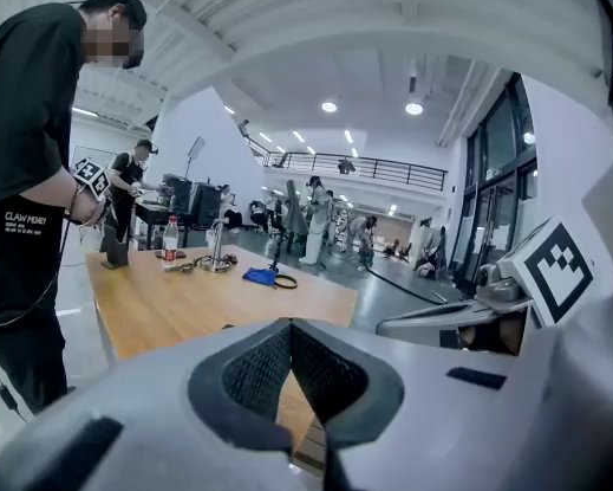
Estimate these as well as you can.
Operator: The tabletop located at 183,303 closer than 0.21 m to the lens? True or false?
Robot: False.
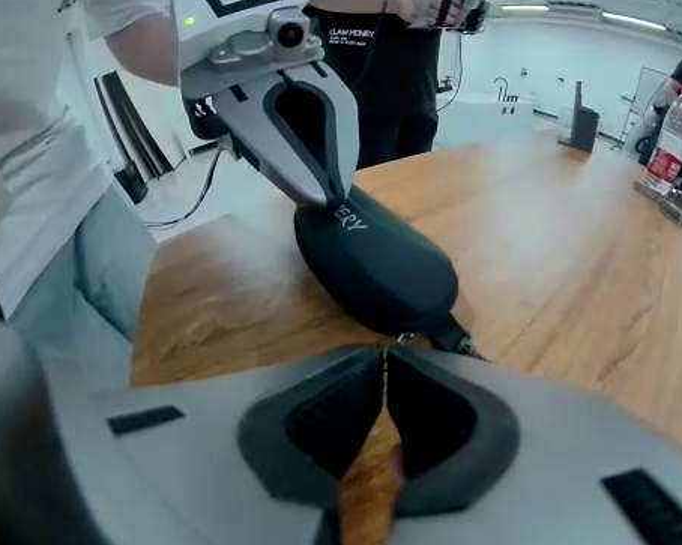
Operator: Pixel 576,264 closer than 0.094 m to the lens? True or false?
Robot: False.
